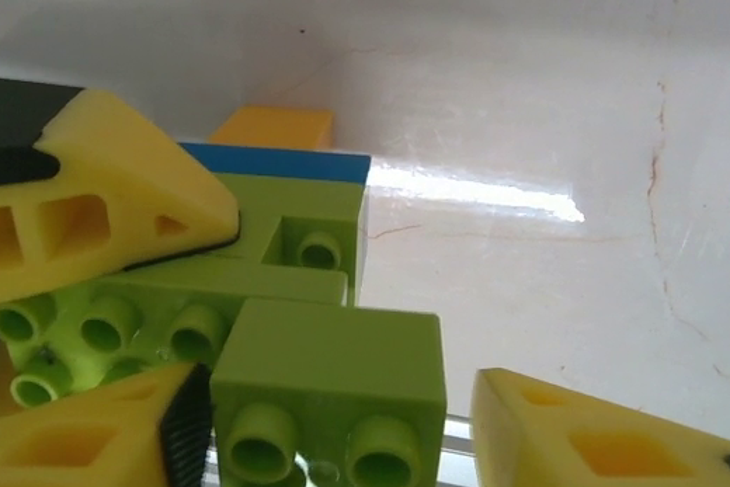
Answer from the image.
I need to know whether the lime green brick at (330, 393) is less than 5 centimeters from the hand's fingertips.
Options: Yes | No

Yes

